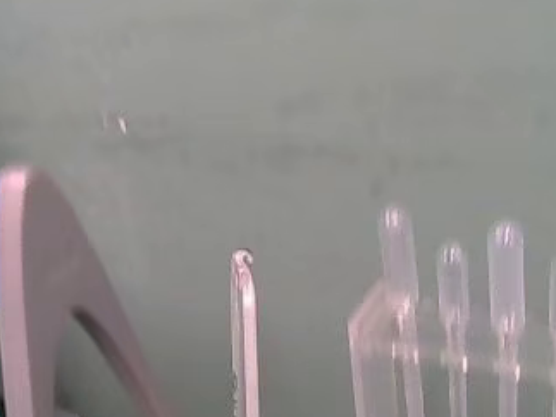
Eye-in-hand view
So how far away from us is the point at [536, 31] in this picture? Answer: 55.0cm
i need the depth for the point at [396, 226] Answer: 30.6cm
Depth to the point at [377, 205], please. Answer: 66.8cm
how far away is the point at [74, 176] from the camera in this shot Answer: 85.6cm
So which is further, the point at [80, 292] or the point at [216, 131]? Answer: The point at [216, 131]
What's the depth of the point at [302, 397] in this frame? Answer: 80.3cm
